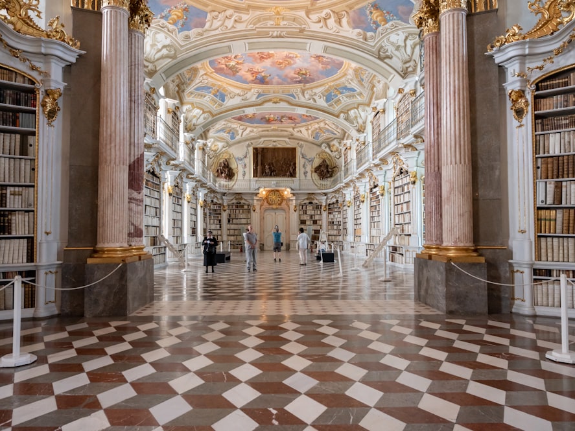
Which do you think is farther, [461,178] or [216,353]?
[461,178]

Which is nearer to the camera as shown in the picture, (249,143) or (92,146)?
(92,146)

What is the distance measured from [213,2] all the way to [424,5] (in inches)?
248

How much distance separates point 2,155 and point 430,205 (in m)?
6.30

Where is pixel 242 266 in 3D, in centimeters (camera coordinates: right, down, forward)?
(-161, 182, 1340)

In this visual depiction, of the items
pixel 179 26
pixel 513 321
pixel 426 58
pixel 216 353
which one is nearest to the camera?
pixel 216 353

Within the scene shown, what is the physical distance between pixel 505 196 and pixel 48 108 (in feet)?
22.2

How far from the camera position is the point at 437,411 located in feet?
8.22

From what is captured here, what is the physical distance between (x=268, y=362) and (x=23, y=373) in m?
2.06

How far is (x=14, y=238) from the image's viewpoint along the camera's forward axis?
5322 millimetres

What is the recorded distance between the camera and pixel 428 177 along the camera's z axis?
6128 millimetres

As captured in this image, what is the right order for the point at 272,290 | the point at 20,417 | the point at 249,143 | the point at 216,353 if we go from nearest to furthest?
the point at 20,417 → the point at 216,353 → the point at 272,290 → the point at 249,143

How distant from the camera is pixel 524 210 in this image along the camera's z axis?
18.1ft

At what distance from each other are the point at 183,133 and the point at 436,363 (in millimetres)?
16386

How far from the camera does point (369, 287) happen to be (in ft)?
26.6

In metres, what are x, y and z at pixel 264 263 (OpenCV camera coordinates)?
(-0.89, 1.88, 14.80)

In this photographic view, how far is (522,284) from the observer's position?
4928 mm

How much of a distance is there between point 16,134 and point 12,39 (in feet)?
4.19

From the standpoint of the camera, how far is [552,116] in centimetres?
563

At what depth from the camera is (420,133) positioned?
10.8 metres

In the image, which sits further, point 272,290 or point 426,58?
point 272,290

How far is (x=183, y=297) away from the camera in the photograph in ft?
22.5

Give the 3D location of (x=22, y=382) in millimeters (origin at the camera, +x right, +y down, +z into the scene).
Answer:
(-2087, 1316, 2948)
